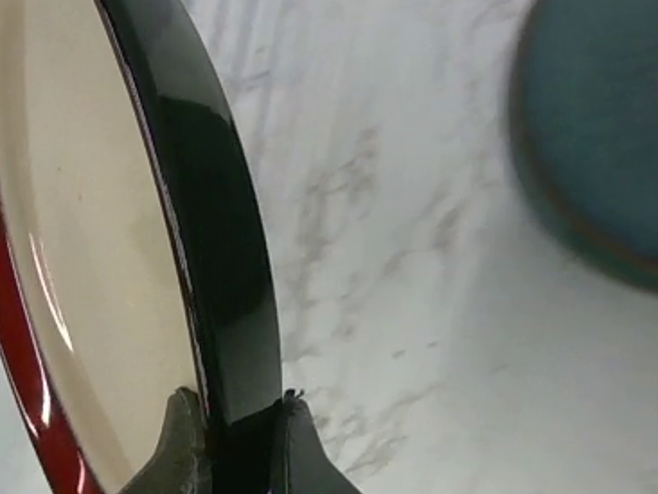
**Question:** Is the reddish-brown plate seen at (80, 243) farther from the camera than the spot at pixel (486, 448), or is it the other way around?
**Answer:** spot at pixel (486, 448)

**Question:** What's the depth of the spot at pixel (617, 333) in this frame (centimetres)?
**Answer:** 32.1

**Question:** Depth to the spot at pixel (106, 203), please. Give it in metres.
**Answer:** 0.196

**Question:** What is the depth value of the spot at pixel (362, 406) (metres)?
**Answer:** 0.399

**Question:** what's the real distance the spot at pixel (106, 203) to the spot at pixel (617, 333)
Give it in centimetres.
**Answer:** 23.3

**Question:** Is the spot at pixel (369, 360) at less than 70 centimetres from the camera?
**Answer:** yes

